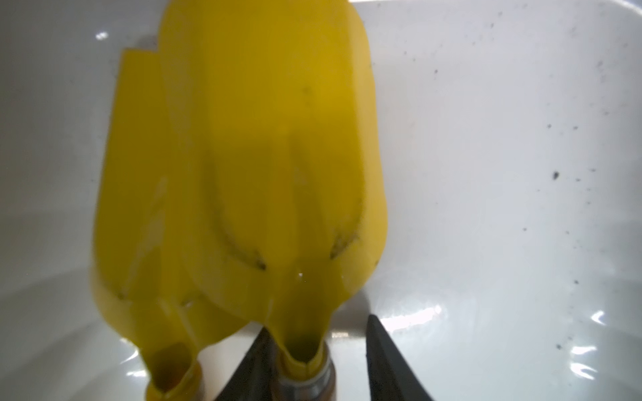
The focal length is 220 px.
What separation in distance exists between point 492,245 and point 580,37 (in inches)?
2.92

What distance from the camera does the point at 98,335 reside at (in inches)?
3.58

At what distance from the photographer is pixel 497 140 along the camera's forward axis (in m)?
0.084

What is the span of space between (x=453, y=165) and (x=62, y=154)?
14.4cm

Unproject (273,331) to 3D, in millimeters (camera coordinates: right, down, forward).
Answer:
(-13, 34, 62)

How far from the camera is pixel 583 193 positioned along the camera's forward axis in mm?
88

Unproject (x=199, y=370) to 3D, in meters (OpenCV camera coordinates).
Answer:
(-0.043, 0.057, 0.080)

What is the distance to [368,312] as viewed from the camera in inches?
3.80

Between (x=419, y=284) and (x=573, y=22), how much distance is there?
0.102 m

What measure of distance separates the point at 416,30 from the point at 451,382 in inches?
5.47

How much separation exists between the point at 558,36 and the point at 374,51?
64 millimetres

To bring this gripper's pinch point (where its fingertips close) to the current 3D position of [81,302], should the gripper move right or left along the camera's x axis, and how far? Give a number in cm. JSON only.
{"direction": "left", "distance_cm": 9.2}

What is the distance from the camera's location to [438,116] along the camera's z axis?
0.268ft

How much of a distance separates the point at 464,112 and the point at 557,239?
6.4 centimetres

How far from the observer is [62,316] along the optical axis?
0.268 feet

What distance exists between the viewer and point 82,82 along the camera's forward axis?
0.257ft

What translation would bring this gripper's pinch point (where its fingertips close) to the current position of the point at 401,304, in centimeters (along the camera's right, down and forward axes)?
(3.4, -0.9, 0.1)

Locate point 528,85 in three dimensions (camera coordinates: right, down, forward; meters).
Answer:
(0.074, -0.038, 0.080)

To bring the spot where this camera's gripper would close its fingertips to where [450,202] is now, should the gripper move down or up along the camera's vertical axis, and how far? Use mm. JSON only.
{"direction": "up", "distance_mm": 50}

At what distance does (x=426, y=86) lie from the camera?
80 millimetres

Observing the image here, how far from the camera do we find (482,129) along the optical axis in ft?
0.272

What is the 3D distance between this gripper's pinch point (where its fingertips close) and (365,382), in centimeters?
3.6
